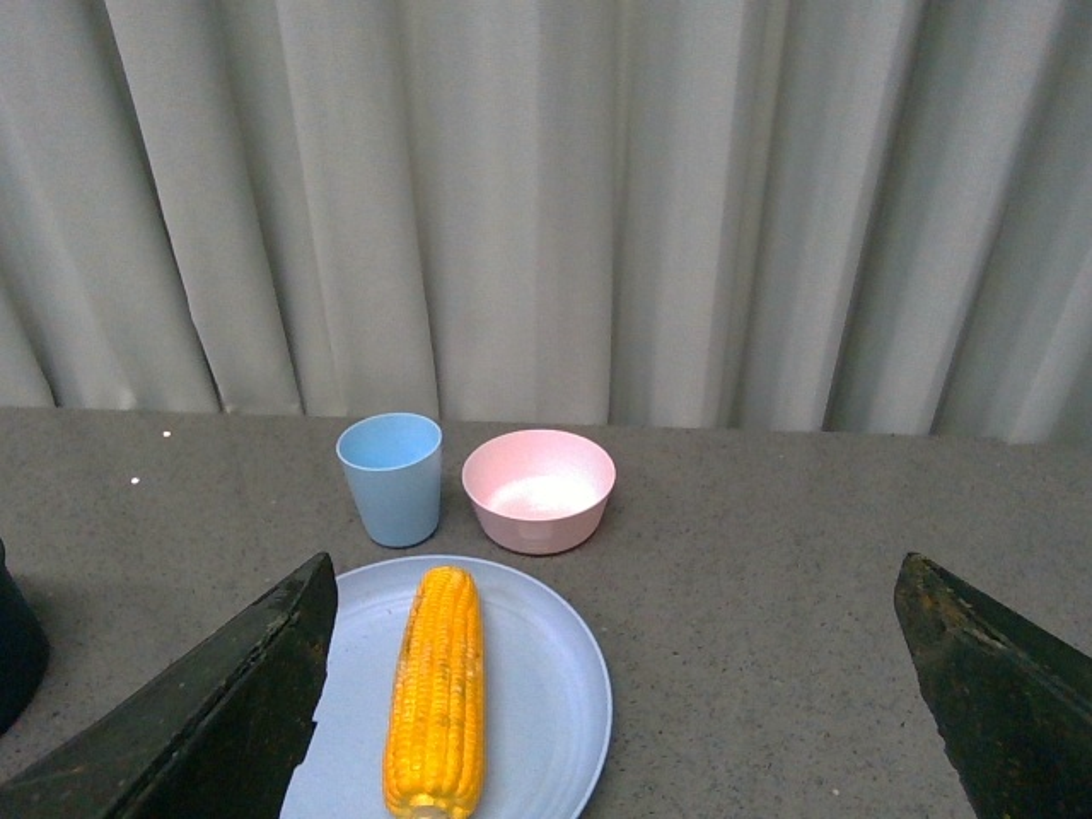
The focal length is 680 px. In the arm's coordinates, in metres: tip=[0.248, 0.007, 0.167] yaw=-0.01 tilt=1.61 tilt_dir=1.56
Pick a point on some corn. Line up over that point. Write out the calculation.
Corn: pixel (434, 758)
Where the gripper would land: below the picture
Gap right in the picture ≈ -0.068 m
Gap up in the picture ≈ 0.132 m
Picture right, in the arm's axes = (cos(yaw), sin(yaw)) = (cos(-0.01), sin(-0.01)) = (1.000, -0.010)
Picture up, in the arm's axes = (-sin(yaw), cos(yaw)) = (0.010, 1.000)
Move = gap right * picture right + gap up * picture up = -0.068 * (1.000, -0.010) + 0.132 * (0.010, 1.000) = (-0.067, 0.133) m
Goal = tip + move = (0.248, 0.007) + (-0.067, 0.133) = (0.181, 0.140) m
Length of the move = sqrt((-0.067)^2 + 0.133^2) = 0.149 m
Lined up to begin with (within 0.02 m)? 0.149 >= 0.02, so no
